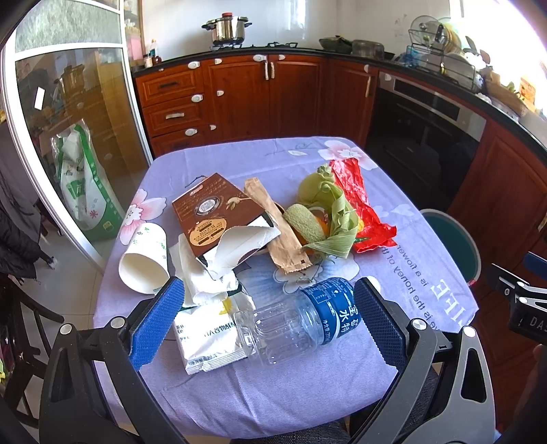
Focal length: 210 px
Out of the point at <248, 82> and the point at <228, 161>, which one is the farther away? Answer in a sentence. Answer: Of the point at <248, 82> and the point at <228, 161>, the one sitting further away is the point at <248, 82>.
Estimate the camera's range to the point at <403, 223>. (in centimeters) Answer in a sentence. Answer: The range from the camera to the point at <403, 223> is 33cm.
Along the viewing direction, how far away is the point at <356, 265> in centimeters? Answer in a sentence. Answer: The point at <356, 265> lies at roughly 27cm from the camera.
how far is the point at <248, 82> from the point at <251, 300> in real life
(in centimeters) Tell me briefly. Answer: Straight-line distance, the point at <251, 300> to the point at <248, 82>: 130cm.
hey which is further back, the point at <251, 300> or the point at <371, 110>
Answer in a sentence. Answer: From the camera's viewpoint, the farther of the point at <251, 300> and the point at <371, 110> is the point at <371, 110>.
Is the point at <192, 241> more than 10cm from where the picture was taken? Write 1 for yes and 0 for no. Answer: 1
